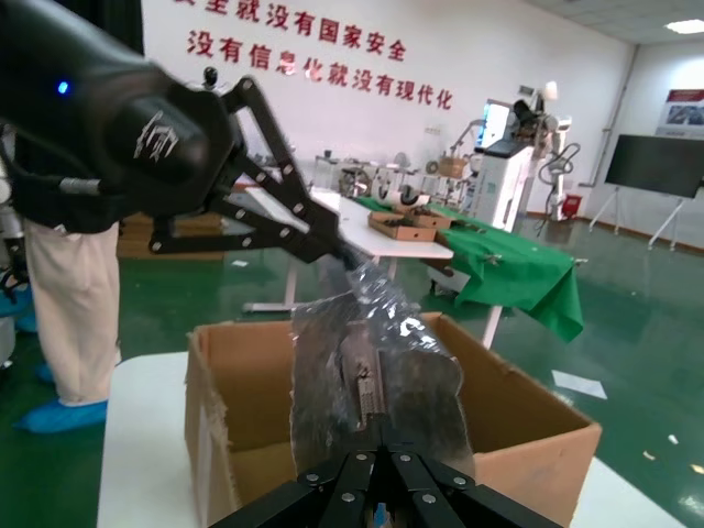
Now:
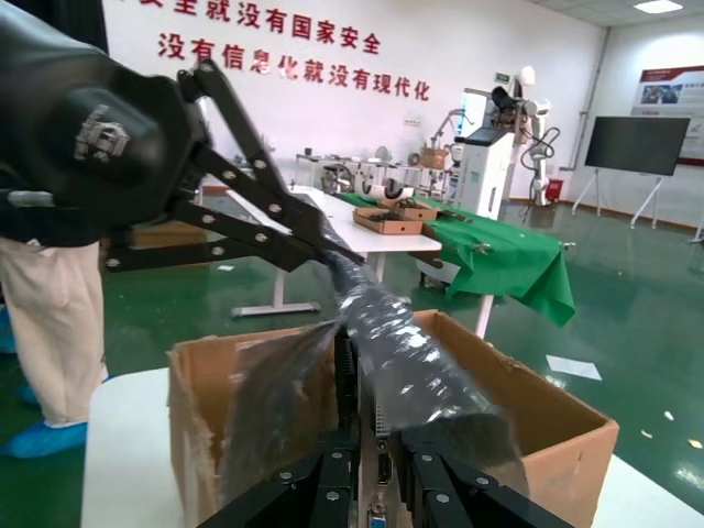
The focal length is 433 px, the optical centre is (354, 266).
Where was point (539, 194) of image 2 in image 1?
[555, 209]
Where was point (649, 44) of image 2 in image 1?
[678, 64]
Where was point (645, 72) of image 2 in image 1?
[672, 91]
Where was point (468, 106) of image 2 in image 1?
[489, 117]
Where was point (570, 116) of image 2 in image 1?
[592, 132]
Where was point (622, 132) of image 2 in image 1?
[645, 151]
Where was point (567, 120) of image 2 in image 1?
[589, 136]
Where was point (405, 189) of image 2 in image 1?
[421, 196]
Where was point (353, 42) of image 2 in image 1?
[379, 48]
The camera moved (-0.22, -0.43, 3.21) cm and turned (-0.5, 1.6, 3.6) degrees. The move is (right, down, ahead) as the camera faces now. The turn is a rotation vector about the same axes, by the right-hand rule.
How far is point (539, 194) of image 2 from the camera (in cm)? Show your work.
Match in image 1: (555, 209)
Lens distortion: small
Corrected for the turn = (555, 209) rotated by (0.5, -1.6, -3.6) degrees = (537, 194)
Parallax in x = 537 - 539 = -2 px, too small to triangulate
Depth ≈ 306.5 cm
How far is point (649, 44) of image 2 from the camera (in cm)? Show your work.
Match in image 1: (678, 64)
Lens distortion: small
Corrected for the turn = (678, 64) rotated by (0.5, -1.6, -3.6) degrees = (648, 44)
Parallax in x = 648 - 649 = -1 px, too small to triangulate
Depth ≈ 600.1 cm
